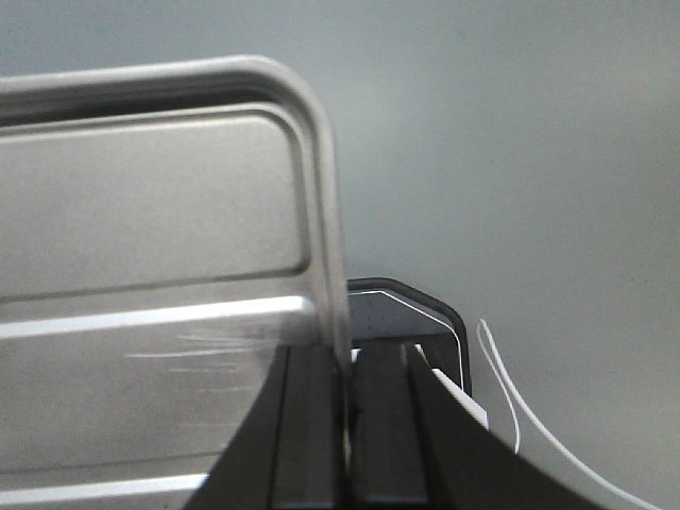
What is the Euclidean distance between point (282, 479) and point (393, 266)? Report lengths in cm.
93.7 cm
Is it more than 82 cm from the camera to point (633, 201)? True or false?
True
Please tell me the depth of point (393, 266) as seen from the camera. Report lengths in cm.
Around 100.6 cm.
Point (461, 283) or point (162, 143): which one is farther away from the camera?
Looks like point (461, 283).
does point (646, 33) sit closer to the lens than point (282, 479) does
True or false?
False
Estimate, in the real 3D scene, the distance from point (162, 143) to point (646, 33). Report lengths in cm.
Straight line: 117.2 cm.
